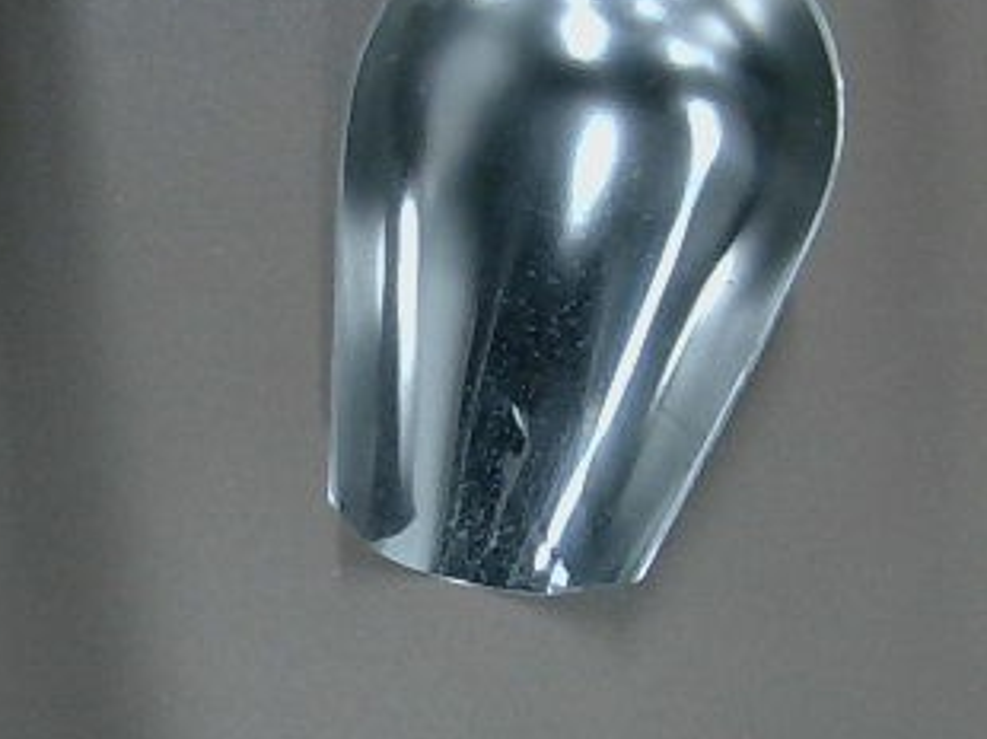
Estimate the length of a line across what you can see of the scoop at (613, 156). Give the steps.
Actual span ~ 10.0 cm
Edges: (349, 113), (830, 193)
Span in the image = sqrt((830 - 349)**2 + (193 - 113)**2) = 488 px
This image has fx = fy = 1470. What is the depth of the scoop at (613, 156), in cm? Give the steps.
Depth = focal length * actual span / span in the image = 1470 * 10.0 / 488 = 30.1 cm
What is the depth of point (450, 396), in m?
0.315
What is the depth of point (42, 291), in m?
0.332
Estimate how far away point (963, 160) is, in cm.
32.8
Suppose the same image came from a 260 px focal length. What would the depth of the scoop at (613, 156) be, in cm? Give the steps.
Depth = focal length * actual span / span in the image = 260 * 10.0 / 488 = 5.3 cm
